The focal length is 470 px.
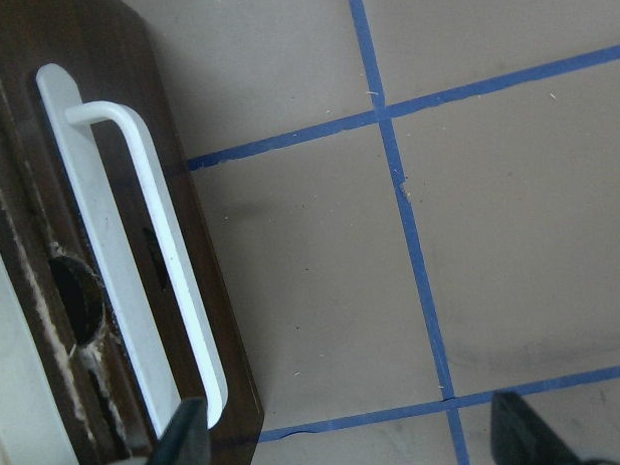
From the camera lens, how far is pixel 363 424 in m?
0.396

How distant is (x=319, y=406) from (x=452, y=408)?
11.1cm

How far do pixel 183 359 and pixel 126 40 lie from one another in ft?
0.698

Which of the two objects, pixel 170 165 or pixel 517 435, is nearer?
pixel 517 435

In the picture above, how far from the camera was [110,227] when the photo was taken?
22.2 cm

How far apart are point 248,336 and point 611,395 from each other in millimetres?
298

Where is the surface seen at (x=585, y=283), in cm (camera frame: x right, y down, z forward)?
(21.3, 4.0, 36.0)

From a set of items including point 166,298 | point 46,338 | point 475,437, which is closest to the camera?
point 46,338

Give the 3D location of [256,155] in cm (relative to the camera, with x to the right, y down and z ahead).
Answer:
(-4.2, -6.1, 36.8)

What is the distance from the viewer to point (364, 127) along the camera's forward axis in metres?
0.357

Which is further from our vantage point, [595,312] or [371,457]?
[371,457]

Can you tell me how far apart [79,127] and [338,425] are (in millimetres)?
310

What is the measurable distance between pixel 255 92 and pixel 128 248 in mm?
178

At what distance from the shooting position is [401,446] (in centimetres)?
39.6

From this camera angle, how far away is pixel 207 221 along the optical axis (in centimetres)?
38.0

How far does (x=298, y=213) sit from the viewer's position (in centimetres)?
37.2

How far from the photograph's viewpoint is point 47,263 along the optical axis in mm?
185

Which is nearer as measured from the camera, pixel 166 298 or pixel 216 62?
pixel 166 298

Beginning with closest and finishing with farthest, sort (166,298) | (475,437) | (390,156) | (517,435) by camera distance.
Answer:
1. (517,435)
2. (166,298)
3. (390,156)
4. (475,437)

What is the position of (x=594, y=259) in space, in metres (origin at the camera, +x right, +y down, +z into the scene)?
(0.218, 0.021, 0.356)

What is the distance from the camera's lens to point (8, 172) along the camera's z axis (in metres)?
0.176

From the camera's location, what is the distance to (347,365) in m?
0.389

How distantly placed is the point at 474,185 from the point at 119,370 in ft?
0.903
